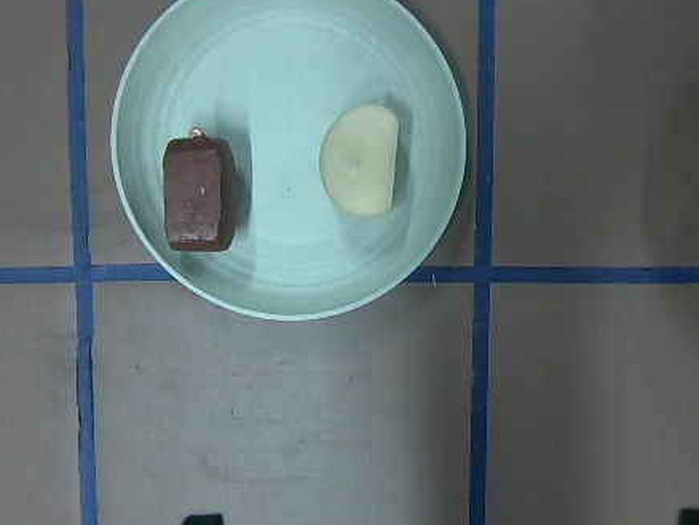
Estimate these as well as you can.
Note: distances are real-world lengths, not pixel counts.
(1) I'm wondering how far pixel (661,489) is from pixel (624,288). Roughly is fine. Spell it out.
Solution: one hundred thirty millimetres
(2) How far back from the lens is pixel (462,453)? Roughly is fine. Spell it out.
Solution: four hundred fifty-seven millimetres
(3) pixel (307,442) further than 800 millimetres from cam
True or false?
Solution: false
